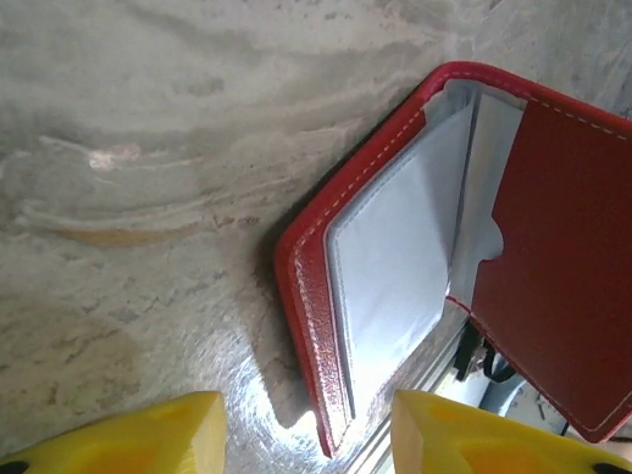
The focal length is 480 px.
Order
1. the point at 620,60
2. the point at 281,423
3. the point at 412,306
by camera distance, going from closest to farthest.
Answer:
the point at 281,423, the point at 412,306, the point at 620,60

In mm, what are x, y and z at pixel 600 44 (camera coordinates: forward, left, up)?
(316, -187, 126)

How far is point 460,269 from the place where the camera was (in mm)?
174

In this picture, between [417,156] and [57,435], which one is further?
[417,156]

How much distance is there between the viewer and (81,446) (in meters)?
0.067

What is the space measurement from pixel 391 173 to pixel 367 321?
45mm

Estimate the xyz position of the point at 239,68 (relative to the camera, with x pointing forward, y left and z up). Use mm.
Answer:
(70, 11, 25)

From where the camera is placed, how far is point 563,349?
0.512 ft

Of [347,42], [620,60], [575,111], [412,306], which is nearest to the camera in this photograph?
[347,42]

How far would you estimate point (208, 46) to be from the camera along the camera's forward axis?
64mm

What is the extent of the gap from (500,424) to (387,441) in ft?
0.728

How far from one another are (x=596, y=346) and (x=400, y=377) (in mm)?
107

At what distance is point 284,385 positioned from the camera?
0.129 m

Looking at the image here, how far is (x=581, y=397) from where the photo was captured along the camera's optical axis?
161 millimetres

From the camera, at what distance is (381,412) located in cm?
23.5

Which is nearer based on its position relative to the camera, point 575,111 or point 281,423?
point 575,111

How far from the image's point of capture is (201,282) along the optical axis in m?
0.083

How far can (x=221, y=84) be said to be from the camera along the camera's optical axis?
69 mm

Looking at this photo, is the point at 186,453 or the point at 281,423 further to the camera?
the point at 281,423

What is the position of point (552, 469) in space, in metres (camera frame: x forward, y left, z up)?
(0.063, -0.031, -0.031)

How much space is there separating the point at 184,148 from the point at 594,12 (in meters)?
0.280

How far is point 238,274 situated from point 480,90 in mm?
82

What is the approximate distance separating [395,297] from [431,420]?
0.070m
